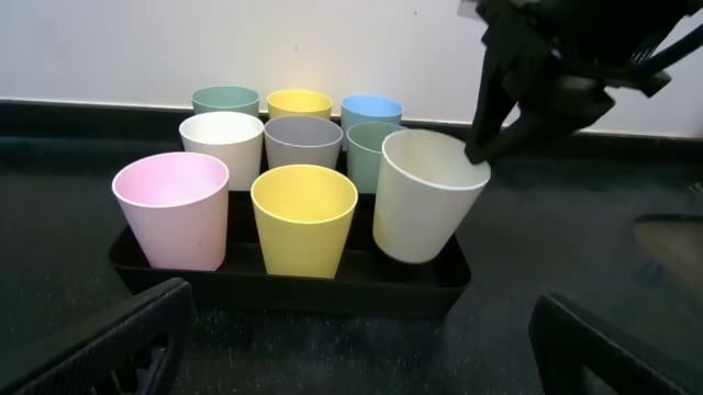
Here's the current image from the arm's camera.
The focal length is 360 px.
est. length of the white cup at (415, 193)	4.0 inches
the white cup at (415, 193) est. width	2.7 inches
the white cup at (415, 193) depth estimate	9.4 inches
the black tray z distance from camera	10.4 inches
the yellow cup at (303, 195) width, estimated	2.6 inches
